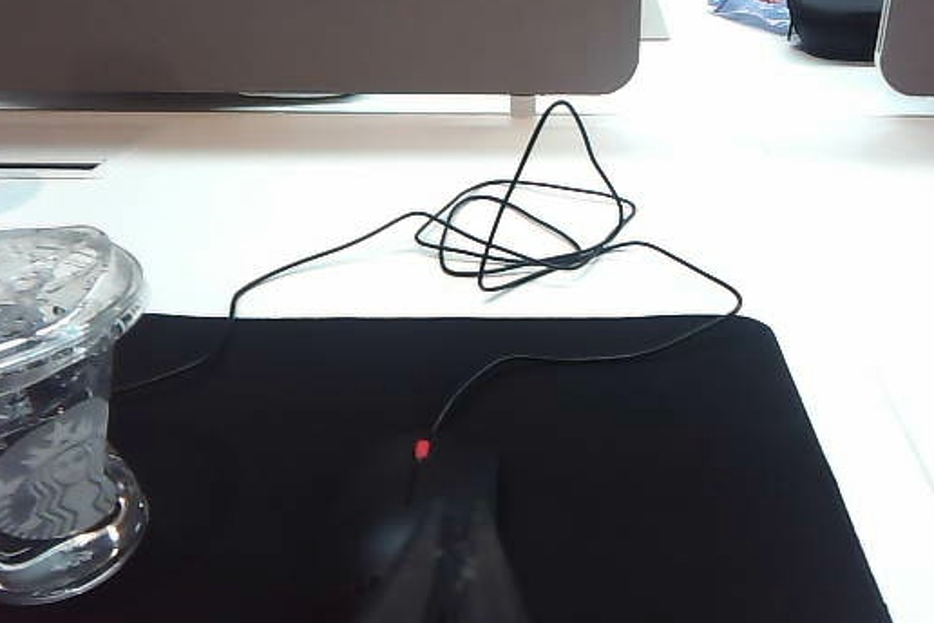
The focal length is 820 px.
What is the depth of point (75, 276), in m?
0.26
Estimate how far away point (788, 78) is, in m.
0.82
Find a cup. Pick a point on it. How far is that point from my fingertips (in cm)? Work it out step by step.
Where the fingertips would meet: at (461, 539), depth ≈ 9.6 cm
Cup: at (44, 301), depth ≈ 25.2 cm
Ahead = object depth - fingertip depth = 25.2 - 9.6 = 15.6 cm
Right of the fingertips ≈ -14.2 cm
Down from the fingertips ≈ -1.2 cm
Distance = √(ahead² + right² + down²) = √(15.6² + (-14.2)² + (-1.2)²) = 21.1 cm
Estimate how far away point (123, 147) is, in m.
0.68
